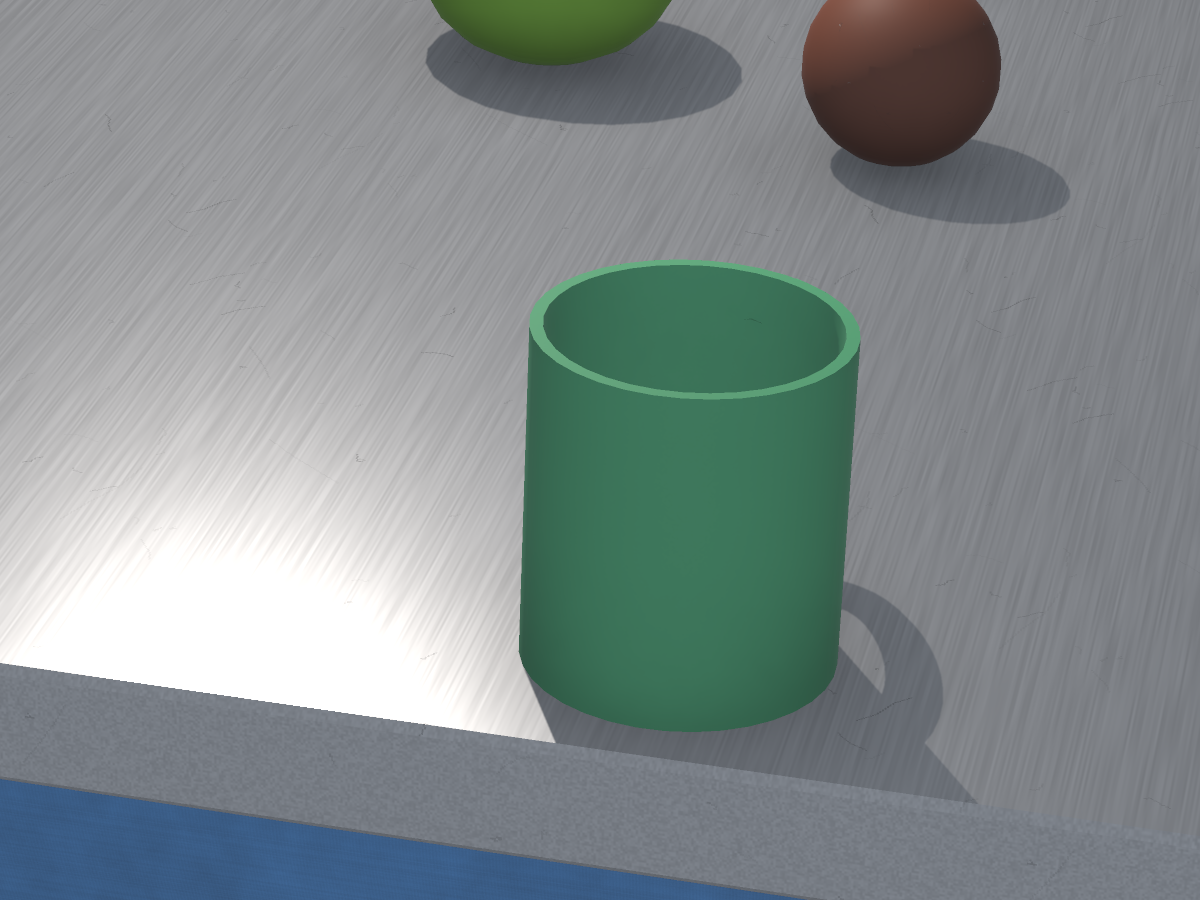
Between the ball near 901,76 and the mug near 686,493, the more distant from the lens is the ball.
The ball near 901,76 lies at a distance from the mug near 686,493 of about 310 mm.
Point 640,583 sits 890 mm from the camera.
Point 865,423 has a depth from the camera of 1045 mm.
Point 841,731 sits 907 mm from the camera.
